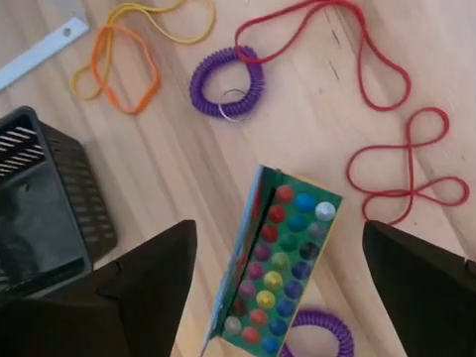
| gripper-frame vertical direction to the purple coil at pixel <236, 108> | up |
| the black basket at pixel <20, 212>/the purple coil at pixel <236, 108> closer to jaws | the purple coil |
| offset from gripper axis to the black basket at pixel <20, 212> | left by 20.2 cm, down by 5.8 cm |
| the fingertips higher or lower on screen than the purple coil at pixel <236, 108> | lower |
